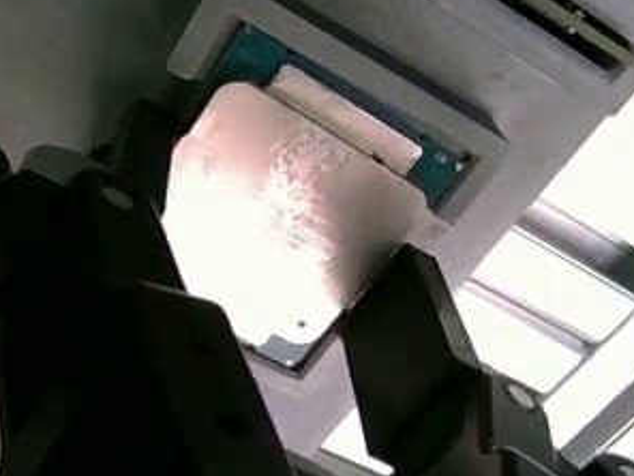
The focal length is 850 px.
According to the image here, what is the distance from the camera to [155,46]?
0.475 ft

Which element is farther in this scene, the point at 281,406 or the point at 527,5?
the point at 281,406

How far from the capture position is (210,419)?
0.262ft

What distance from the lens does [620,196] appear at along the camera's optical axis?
177 millimetres

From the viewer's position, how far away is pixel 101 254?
99mm

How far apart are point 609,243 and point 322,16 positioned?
0.266ft

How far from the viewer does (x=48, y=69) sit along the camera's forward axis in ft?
0.475

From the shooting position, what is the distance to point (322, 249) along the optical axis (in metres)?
0.150

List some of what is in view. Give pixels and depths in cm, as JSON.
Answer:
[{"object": "cpu", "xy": [285, 209], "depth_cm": 14.5}]

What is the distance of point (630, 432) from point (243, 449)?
157mm

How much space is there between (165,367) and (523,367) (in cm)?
13.3

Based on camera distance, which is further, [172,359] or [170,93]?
[170,93]

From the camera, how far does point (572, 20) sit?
0.125 m

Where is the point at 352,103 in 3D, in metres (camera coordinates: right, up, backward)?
(0.005, 0.022, -0.140)

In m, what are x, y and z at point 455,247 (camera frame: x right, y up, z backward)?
(0.027, -0.002, -0.171)

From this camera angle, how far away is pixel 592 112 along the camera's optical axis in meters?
0.159

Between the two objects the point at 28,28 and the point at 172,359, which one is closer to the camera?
the point at 172,359

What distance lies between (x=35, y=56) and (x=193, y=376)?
0.273 feet
